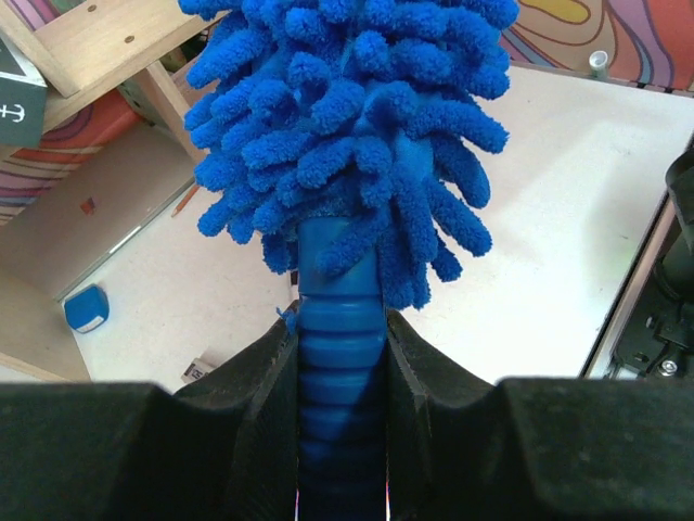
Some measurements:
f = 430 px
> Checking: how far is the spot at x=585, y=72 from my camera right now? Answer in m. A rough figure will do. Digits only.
0.60
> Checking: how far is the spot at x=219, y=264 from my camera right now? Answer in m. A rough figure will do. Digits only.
0.50
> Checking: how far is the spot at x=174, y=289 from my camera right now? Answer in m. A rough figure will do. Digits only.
0.50
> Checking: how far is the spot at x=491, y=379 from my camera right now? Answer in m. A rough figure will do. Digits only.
0.36
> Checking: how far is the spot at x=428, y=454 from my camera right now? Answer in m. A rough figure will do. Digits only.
0.06
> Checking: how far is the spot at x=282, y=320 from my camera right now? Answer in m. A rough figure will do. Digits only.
0.12
